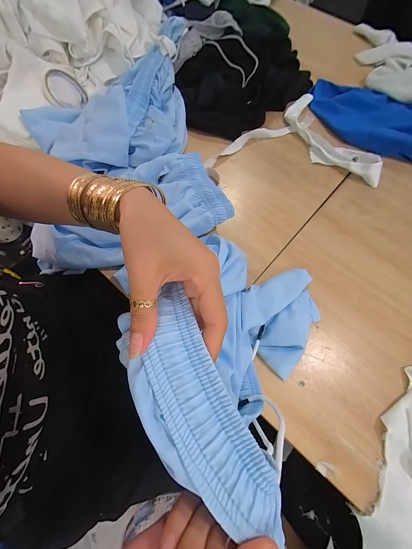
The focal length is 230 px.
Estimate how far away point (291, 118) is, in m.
0.51
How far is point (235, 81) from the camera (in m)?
0.53
